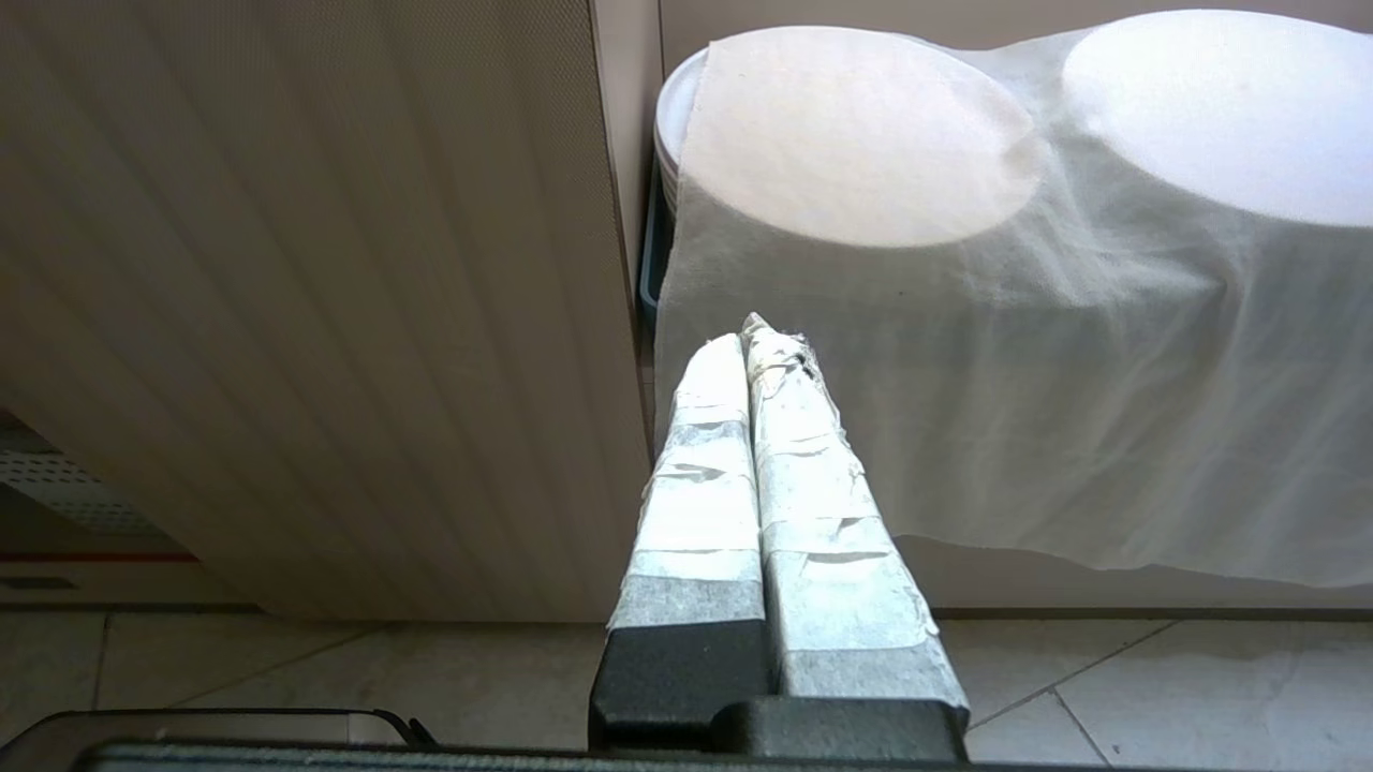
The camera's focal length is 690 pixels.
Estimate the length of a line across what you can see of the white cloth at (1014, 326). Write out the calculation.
True span ≈ 38.1 cm
Endpoints: (1014, 45), (1014, 547)
Span in pixels = 547 − 45 = 502 px
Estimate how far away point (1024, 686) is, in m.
0.667
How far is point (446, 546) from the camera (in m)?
0.565
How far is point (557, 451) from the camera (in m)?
0.454
